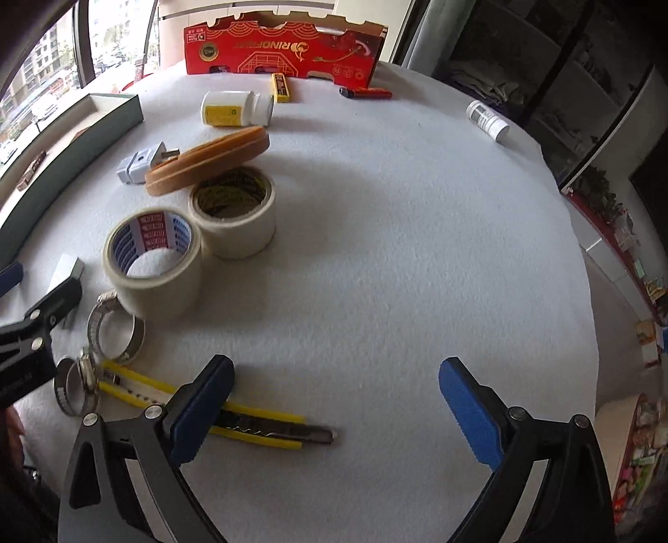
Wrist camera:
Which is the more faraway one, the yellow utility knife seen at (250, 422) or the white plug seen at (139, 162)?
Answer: The white plug
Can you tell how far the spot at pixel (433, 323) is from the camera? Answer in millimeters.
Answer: 145 millimeters
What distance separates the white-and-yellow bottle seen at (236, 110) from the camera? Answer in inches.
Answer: 6.6 inches
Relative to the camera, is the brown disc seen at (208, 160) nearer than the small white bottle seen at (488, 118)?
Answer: Yes
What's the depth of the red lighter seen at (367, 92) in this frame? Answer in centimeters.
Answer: 25.8 centimeters
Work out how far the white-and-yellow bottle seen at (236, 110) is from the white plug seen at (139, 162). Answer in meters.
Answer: 0.091 meters
